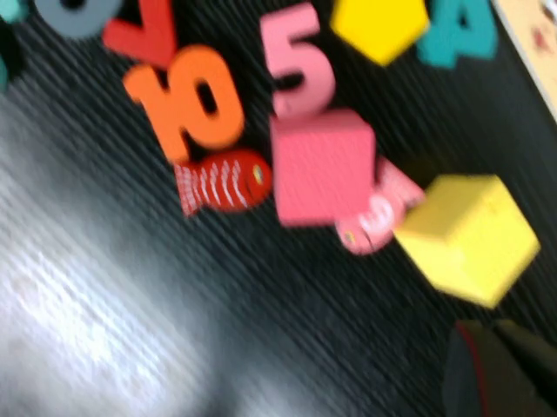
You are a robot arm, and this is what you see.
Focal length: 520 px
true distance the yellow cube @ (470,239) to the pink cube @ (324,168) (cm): 6.2
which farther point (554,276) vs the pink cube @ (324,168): point (554,276)
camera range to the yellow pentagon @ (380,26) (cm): 19.8
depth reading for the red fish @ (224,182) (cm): 21.4
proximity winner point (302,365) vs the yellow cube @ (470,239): yellow cube @ (470,239)
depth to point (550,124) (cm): 23.1
